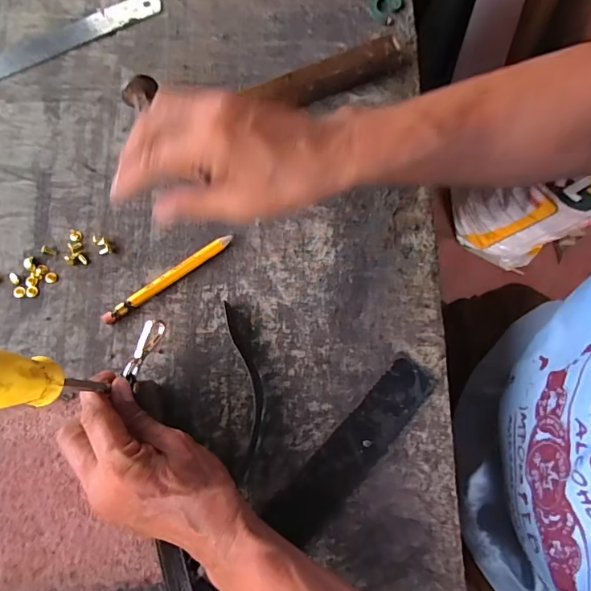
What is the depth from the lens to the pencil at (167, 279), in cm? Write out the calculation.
Opposite edges: (103, 322), (232, 236)
Real span across the line of sight ≈ 12.6 cm
Span in pixels = sqrt((232 - 103)^2 + (322 - 236)^2) = 155 px
Focal length ≈ 460 px
Depth = focal length * real span / span in pixels = 460 * 12.6 / 155 = 37.4 cm
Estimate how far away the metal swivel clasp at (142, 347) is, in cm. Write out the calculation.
Opposite edges: (158, 320), (129, 381)
Real span across the line of sight ≈ 4.9 cm
Span in pixels = sqrt((158 - 129)^2 + (381 - 320)^2) = 68 px
Depth = focal length * real span / span in pixels = 460 * 4.9 / 68 = 33.1 cm
